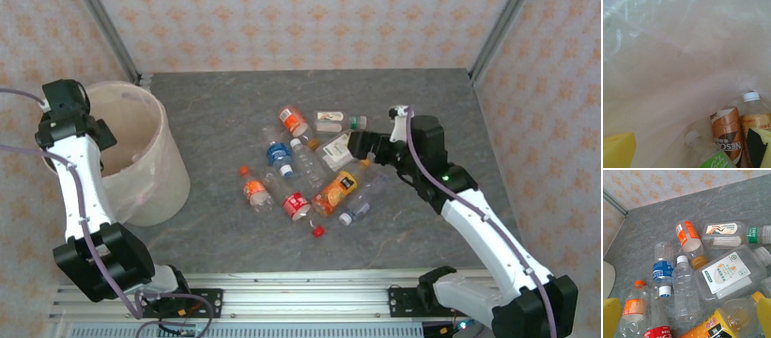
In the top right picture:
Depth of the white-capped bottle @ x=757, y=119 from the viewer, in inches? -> 9.2 in
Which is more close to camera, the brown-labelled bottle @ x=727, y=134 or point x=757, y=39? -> The brown-labelled bottle @ x=727, y=134
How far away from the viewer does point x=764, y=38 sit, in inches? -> 13.5 in
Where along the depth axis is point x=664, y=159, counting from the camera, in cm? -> 32.5 cm
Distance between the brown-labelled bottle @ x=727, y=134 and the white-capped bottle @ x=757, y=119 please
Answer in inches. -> 2.4 in
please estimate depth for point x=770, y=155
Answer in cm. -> 6.6 cm
